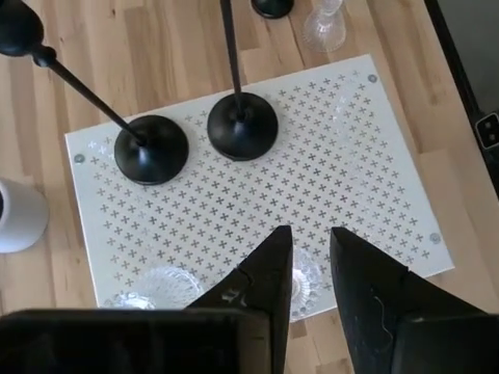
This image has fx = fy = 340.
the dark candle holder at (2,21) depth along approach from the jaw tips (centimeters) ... 5.0
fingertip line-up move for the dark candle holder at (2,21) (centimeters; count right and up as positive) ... -12.1, 7.3
